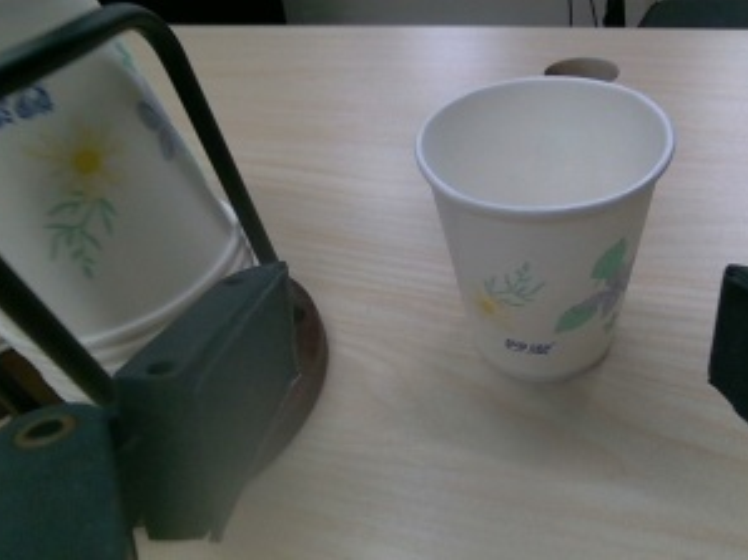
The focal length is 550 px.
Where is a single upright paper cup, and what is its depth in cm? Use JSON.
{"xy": [545, 222], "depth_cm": 13.4}
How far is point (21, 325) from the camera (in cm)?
11.4
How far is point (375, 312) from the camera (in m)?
0.221
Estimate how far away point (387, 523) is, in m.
0.156
